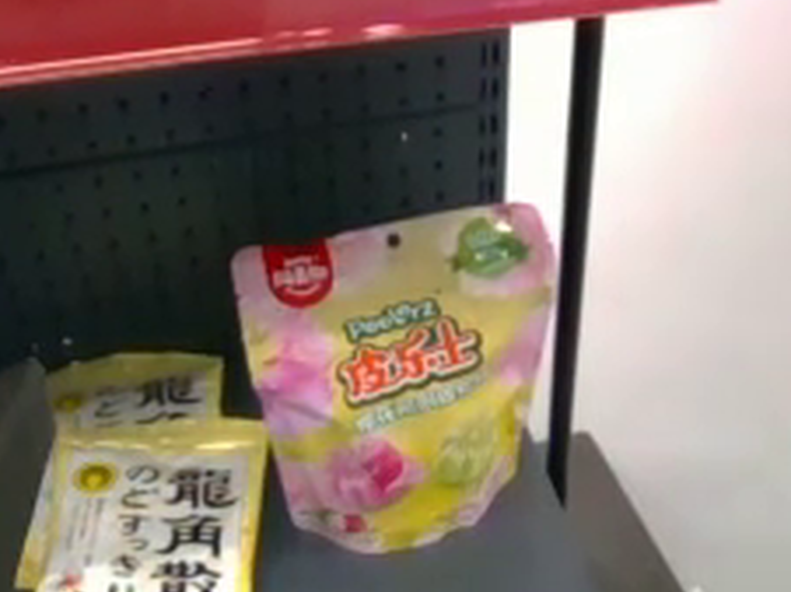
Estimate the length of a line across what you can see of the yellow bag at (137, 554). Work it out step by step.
Physical span ≈ 11.9 cm
Edge pixels: (50, 548), (252, 564)
Apparent span = sqrt((252 - 50)^2 + (564 - 548)^2) = 203 px
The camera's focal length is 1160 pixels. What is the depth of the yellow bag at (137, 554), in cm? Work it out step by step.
Distance = focal length * physical span / apparent span = 1160 * 11.9 / 203 = 68.0 cm
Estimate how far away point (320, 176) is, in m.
0.777
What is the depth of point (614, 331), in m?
1.603
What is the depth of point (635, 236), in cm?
173.3
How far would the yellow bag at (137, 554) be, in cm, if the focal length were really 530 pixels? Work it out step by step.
Distance = focal length * physical span / apparent span = 530 * 11.9 / 203 = 31.1 cm
